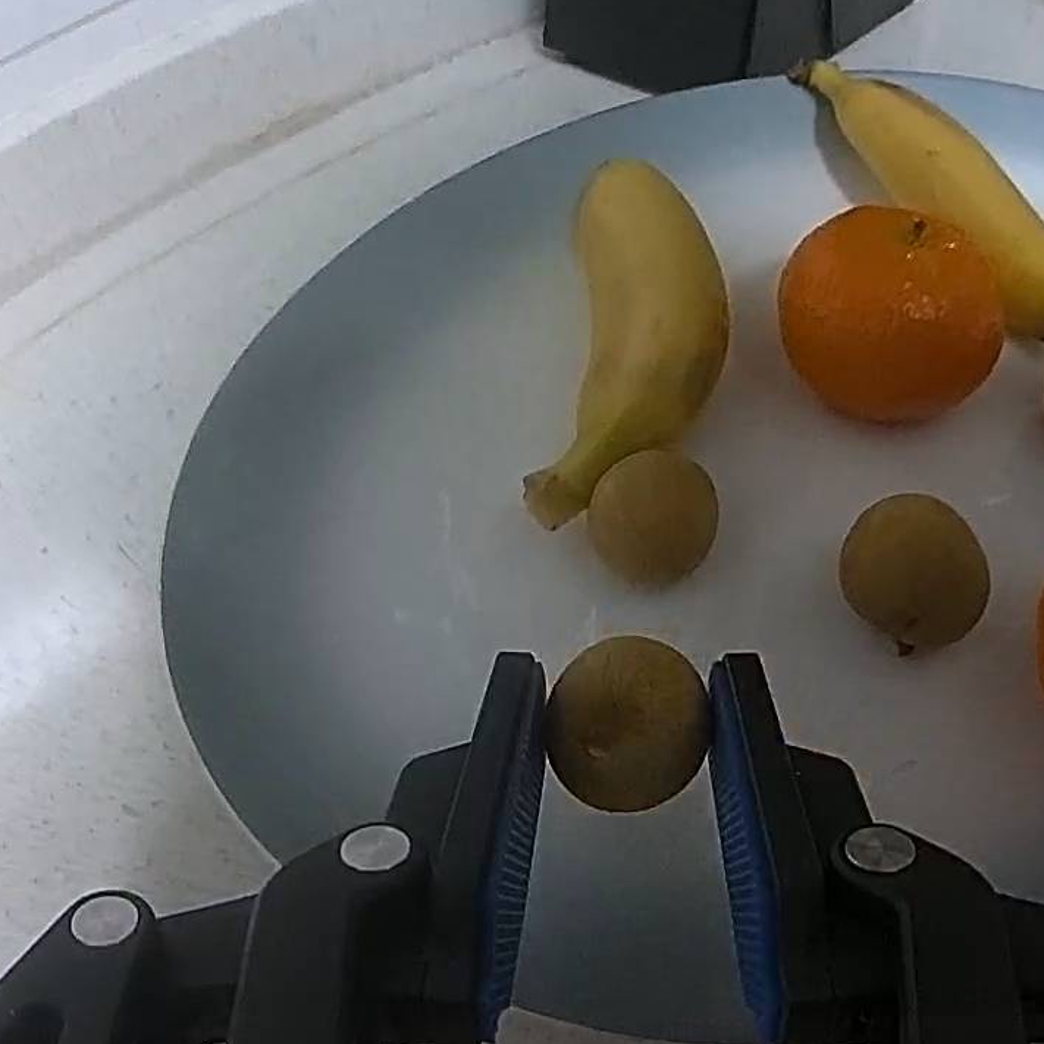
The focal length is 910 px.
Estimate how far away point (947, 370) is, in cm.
17.1
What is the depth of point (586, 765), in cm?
11.0
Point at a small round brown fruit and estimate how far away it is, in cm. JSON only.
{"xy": [648, 517], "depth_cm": 15.3}
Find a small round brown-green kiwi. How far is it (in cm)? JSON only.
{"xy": [632, 702], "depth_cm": 11.2}
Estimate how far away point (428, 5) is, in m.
0.283
